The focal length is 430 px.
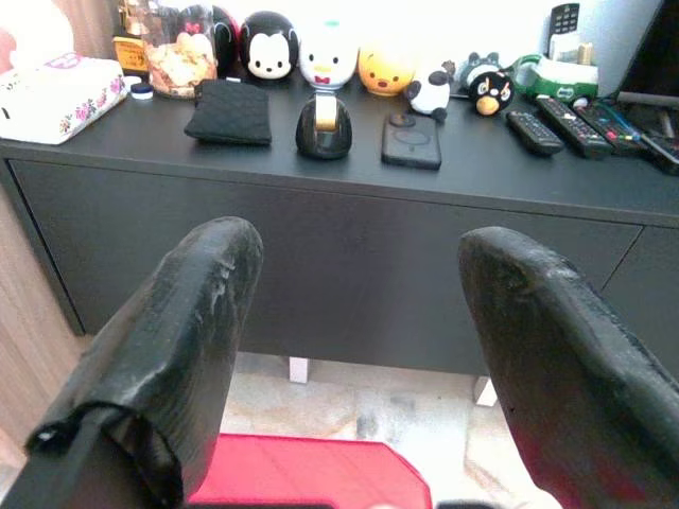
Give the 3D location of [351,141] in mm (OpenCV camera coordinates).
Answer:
(20, -135, 556)

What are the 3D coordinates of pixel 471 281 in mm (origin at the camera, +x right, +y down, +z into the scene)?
(29, 8, 92)

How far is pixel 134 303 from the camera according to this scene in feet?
0.204

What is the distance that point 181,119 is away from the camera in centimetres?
61.0

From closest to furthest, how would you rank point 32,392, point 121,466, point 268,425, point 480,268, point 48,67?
point 121,466 → point 480,268 → point 48,67 → point 32,392 → point 268,425

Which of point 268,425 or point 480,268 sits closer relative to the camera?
point 480,268

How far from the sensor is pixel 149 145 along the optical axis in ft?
1.777

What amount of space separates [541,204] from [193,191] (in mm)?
423

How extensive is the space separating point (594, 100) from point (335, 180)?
59.0cm

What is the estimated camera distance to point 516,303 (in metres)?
0.073

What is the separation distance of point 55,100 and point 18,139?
6.6cm

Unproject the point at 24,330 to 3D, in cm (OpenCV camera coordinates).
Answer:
(-44.2, 12.0, 61.2)

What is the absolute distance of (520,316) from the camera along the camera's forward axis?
7.2cm

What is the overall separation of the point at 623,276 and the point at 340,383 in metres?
0.604

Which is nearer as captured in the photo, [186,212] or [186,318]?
[186,318]

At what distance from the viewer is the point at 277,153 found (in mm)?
557

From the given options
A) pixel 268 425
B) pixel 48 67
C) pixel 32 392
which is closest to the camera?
pixel 48 67

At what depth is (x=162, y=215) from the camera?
552 millimetres

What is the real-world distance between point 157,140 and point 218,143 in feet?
0.251

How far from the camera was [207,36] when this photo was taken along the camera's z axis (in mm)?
658

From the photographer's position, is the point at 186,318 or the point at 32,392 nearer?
the point at 186,318

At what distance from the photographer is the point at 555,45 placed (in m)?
0.772

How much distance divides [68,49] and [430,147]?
495 millimetres
